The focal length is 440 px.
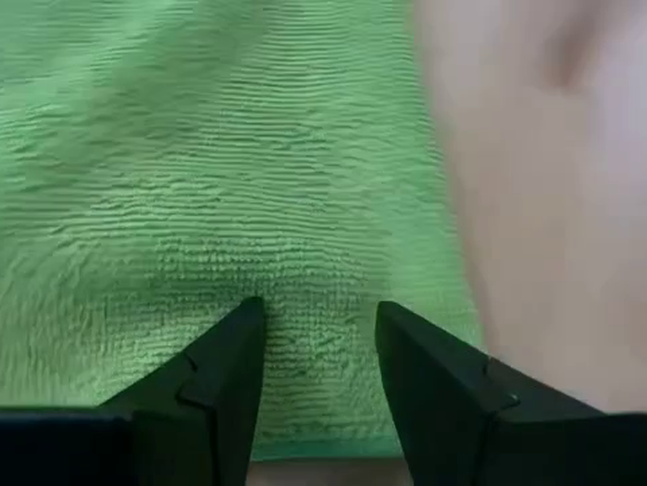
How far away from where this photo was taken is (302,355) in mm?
106

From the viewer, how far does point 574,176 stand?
141 millimetres

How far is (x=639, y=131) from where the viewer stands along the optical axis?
0.512ft

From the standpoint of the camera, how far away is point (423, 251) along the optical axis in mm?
119

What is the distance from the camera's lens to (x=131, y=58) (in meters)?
0.112

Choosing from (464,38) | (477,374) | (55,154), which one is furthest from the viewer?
(464,38)

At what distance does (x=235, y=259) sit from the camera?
0.351 ft

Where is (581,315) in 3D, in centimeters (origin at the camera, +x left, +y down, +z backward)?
(-7.1, 2.0, -12.6)

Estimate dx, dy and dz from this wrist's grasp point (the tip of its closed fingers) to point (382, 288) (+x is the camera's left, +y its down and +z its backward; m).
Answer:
(-0.014, -0.009, -0.003)

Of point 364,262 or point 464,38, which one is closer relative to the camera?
point 364,262

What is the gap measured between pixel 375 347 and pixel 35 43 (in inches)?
4.66

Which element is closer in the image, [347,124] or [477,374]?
[477,374]

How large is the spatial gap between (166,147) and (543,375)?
0.376ft

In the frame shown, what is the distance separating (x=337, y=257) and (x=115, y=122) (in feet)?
0.219

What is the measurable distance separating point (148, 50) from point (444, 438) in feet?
0.375

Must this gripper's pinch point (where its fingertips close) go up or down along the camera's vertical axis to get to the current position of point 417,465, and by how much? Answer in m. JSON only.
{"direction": "down", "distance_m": 0.022}

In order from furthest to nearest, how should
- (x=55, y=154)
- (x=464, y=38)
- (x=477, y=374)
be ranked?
(x=464, y=38), (x=55, y=154), (x=477, y=374)

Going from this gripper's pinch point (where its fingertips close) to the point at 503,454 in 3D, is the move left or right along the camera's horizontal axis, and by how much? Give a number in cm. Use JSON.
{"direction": "right", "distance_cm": 2.2}

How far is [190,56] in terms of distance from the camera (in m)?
0.117

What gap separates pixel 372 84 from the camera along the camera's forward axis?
0.423 feet

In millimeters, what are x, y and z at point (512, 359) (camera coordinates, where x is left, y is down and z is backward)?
(-48, 30, -116)

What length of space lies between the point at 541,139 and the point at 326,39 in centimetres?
7.4

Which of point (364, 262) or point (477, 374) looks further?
point (364, 262)

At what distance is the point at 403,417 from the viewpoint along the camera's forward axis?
0.089 m

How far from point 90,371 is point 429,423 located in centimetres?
7.4

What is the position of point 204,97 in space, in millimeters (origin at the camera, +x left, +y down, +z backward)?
(33, -40, -117)

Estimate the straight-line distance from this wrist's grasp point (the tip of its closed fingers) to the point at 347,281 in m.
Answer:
0.011
